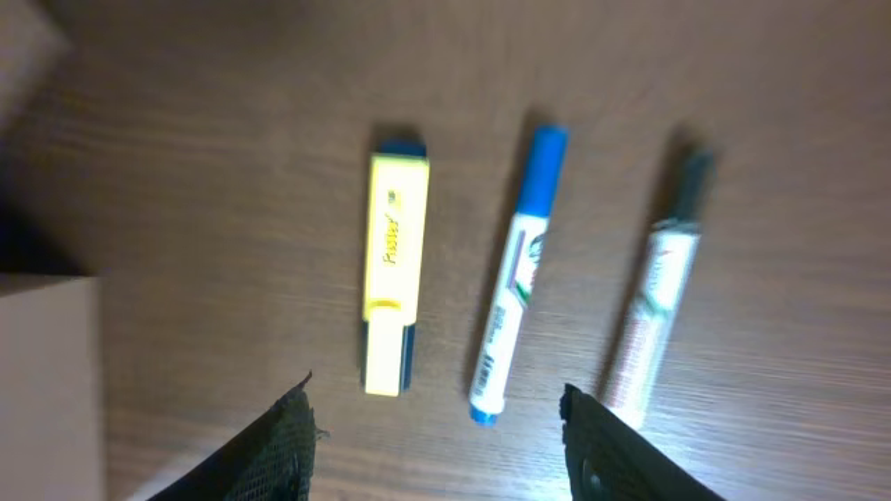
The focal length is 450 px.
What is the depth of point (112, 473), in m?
0.239
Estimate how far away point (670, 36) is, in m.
0.202
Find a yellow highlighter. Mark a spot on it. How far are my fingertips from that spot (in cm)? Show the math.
Where the fingertips would meet: at (440, 414), depth: about 9.5 cm
Yellow highlighter: at (400, 166), depth: about 19.9 cm
Forward = object depth - fingertip depth = 19.9 - 9.5 = 10.4 cm
Right of the fingertips: about -1.8 cm
Down from the fingertips: about -7.1 cm
Straight-line distance = sqrt(forward^2 + right^2 + down^2) = sqrt(10.4^2 + (-1.8)^2 + (-7.1)^2) = 12.7 cm
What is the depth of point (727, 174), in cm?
20.9
